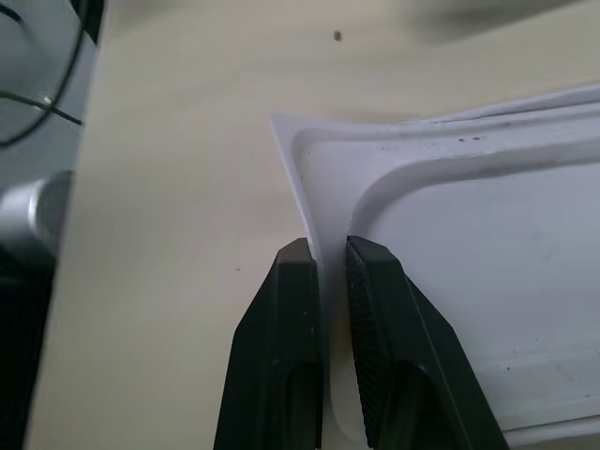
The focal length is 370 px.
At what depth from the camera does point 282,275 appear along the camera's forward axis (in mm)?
75

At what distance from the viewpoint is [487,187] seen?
10.7 centimetres

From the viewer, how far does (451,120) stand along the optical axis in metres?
0.129

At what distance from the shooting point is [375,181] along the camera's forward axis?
106 millimetres

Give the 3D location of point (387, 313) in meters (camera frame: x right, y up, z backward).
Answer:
(0.016, -0.016, -0.066)

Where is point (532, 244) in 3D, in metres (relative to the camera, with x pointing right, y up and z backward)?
(0.065, -0.005, -0.100)

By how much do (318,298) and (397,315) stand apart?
15 millimetres

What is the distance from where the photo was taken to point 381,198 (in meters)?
0.107

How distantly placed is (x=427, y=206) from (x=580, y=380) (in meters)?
0.054

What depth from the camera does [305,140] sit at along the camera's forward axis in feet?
0.375

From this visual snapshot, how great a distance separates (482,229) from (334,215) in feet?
0.136

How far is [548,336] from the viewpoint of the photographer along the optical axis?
8.8 centimetres

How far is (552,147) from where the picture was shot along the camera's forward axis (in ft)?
0.357

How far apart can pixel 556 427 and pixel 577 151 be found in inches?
3.03

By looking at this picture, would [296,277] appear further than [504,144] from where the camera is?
No

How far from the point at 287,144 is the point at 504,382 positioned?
84 millimetres

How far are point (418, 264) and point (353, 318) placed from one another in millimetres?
29

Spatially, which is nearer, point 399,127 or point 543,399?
point 543,399

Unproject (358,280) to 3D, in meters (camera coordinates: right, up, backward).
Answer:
(0.013, -0.012, -0.078)

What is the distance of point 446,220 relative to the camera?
104 millimetres

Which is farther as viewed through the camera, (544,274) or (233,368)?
(544,274)
